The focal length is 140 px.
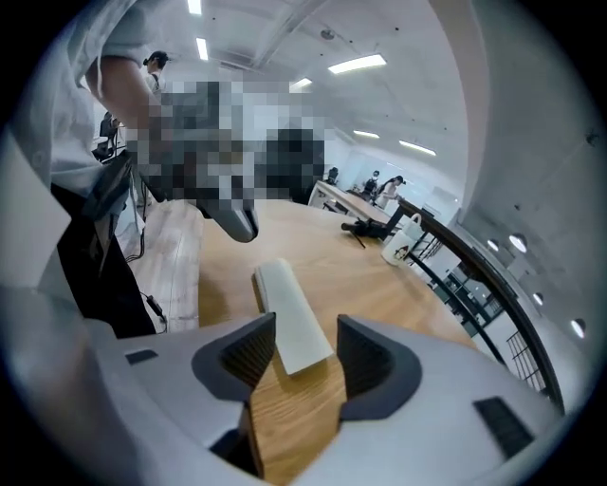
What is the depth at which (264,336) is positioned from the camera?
73 mm

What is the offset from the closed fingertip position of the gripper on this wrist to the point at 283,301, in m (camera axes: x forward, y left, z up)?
(0.086, 0.025, -0.031)

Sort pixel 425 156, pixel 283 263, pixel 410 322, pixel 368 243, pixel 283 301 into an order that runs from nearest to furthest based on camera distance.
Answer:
pixel 283 301, pixel 283 263, pixel 410 322, pixel 368 243, pixel 425 156

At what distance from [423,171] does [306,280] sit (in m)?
5.74

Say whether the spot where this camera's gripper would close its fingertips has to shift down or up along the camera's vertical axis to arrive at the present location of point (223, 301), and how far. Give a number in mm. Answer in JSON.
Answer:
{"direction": "down", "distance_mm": 29}

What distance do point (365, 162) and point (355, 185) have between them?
102.8cm

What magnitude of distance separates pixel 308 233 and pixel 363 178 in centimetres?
588.8

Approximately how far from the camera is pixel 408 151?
3865mm

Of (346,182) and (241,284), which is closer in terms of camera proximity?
(241,284)

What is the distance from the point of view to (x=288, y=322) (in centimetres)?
17.0

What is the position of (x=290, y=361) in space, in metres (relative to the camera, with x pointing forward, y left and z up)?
(0.134, 0.017, -0.136)

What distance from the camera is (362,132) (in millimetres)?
4668

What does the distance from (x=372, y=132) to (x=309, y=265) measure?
6403 mm

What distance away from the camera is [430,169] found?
3487mm

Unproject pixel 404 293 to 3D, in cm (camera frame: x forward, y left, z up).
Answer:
(38.7, -31.6, -16.5)

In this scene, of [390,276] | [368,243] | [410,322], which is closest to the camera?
[410,322]

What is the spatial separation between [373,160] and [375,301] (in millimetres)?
6162

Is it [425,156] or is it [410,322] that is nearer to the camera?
[410,322]

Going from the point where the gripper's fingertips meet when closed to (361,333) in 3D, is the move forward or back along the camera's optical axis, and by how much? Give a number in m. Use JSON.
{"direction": "back", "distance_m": 0.047}

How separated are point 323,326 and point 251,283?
13.4cm

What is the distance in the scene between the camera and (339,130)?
475.8cm

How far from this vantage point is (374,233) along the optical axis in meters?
0.66

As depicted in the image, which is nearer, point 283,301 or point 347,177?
point 283,301

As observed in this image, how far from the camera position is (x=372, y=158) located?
4.85 m

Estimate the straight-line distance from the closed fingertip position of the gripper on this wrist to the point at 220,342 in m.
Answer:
0.07

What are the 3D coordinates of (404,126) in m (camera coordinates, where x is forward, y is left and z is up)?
(3.228, -3.143, 3.665)

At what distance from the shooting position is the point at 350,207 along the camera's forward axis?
1380 mm
